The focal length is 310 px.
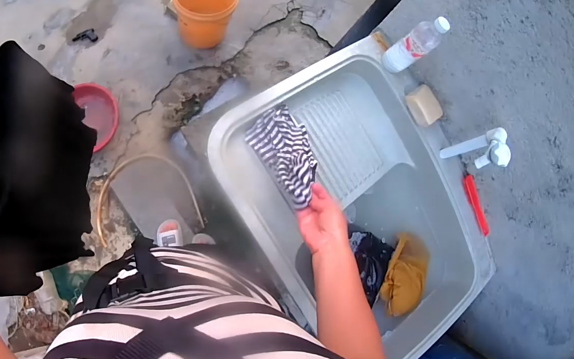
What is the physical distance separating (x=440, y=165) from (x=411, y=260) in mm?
304

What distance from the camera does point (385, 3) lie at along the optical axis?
0.715 metres

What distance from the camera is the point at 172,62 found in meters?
1.623

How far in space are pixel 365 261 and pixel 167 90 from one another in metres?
1.364

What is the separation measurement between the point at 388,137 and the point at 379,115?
0.066 metres

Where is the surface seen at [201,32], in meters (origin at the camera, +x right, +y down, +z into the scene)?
(-0.426, -0.791, 1.492)

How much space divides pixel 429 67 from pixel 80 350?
2.865 feet

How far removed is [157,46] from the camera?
1.571 metres

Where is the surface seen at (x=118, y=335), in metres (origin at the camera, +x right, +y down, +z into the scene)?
(-0.120, 0.119, 0.186)

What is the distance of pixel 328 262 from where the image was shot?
49.6 cm

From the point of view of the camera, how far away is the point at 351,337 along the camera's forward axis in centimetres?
41.8

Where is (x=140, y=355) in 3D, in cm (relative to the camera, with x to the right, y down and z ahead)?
(-10.0, 12.9, 18.0)

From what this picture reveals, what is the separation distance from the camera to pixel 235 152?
0.641 m

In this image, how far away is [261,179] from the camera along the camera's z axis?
66.0 cm

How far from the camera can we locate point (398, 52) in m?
0.672

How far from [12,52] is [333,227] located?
23.57 inches

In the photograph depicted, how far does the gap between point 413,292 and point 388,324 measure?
125 millimetres

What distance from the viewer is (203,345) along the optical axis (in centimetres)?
20.0
